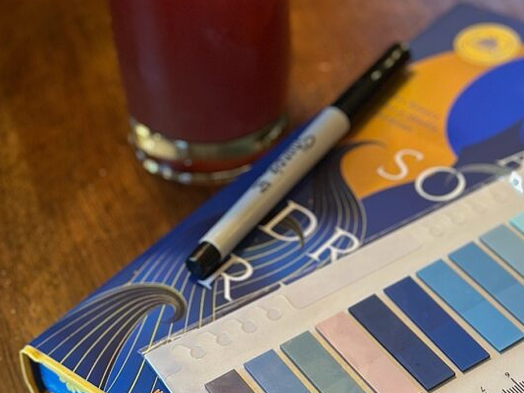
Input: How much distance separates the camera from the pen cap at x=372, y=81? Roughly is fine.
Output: 66 centimetres.
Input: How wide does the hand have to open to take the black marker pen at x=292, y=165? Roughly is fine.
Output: 1 centimetre.
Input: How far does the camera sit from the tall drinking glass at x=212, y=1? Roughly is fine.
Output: 61 centimetres.
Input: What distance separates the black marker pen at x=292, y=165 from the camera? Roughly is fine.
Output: 63 centimetres.
